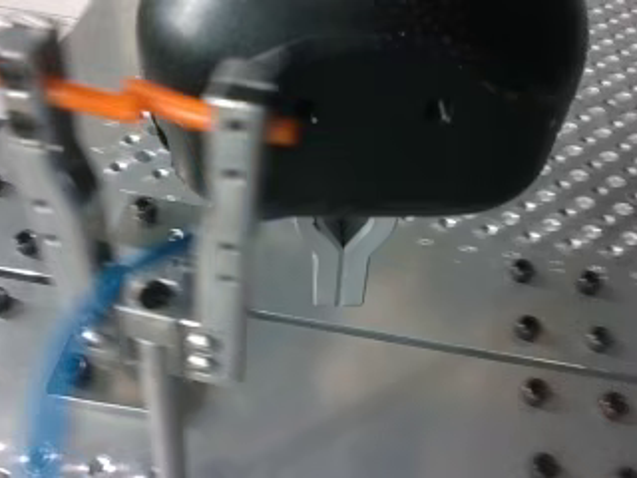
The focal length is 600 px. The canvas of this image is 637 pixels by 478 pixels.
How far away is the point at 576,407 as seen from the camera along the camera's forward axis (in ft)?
0.784

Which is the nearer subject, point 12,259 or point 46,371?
point 46,371

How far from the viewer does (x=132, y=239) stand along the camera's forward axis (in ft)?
0.845

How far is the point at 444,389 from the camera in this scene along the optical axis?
0.773ft

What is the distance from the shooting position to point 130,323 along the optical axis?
100 mm

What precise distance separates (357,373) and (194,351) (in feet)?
0.467

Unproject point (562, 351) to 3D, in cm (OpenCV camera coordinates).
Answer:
(10.0, 4.7, 25.5)

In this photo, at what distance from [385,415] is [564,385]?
75 millimetres

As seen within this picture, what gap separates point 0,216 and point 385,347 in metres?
0.175

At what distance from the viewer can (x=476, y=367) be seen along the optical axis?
9.61 inches

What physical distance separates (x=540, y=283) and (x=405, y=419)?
9.7cm

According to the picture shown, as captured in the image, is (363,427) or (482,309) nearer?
(363,427)

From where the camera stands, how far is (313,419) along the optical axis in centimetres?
22.1

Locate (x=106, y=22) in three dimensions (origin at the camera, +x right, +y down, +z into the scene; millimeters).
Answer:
(-128, -131, 366)

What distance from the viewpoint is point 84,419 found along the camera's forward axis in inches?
8.23

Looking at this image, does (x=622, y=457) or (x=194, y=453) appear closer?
(x=194, y=453)

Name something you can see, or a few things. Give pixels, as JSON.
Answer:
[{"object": "blue cable", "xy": [88, 307]}, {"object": "metal post clip", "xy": [219, 239]}]

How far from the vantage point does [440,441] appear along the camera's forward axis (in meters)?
0.222
